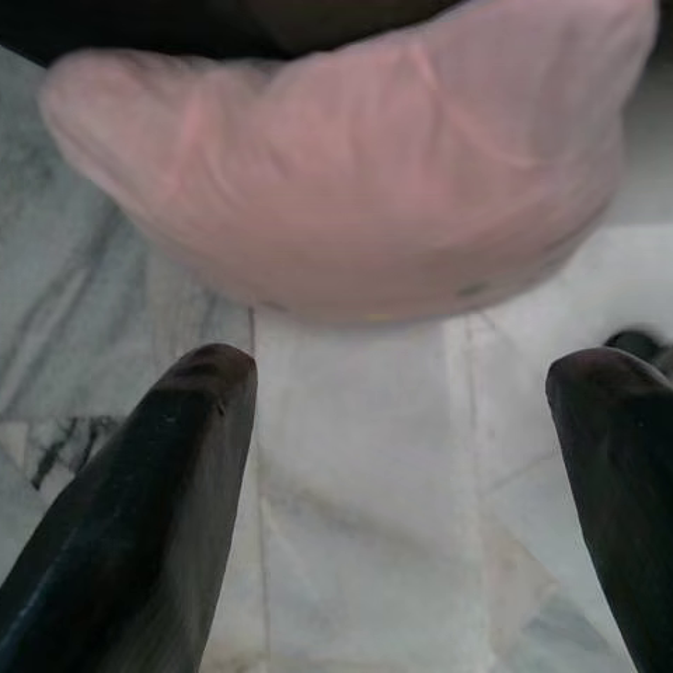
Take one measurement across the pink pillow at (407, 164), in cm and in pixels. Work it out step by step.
Physical span ~ 35.8 cm
Edges: (117, 202), (621, 136)
Span in pixels = sqrt((621 - 117)**2 + (202 - 136)**2) = 508 px
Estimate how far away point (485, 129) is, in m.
0.345
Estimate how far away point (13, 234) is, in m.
0.776
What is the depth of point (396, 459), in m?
0.641
